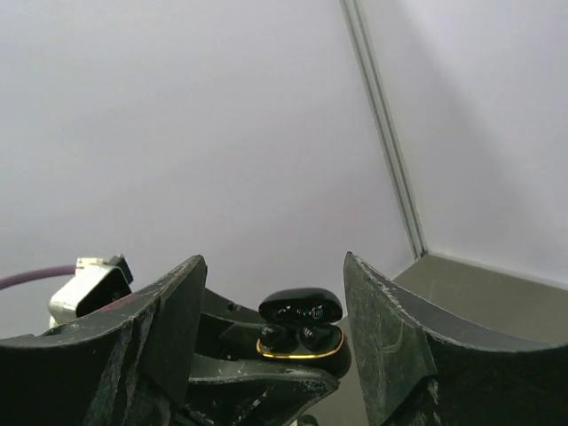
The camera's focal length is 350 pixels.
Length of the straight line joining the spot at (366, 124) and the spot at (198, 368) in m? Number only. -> 0.735
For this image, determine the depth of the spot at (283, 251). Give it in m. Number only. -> 0.757
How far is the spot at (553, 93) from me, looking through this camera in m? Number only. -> 0.542
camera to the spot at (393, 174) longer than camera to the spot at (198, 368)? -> yes
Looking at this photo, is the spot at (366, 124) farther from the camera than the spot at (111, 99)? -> yes
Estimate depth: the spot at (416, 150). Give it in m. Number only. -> 0.818
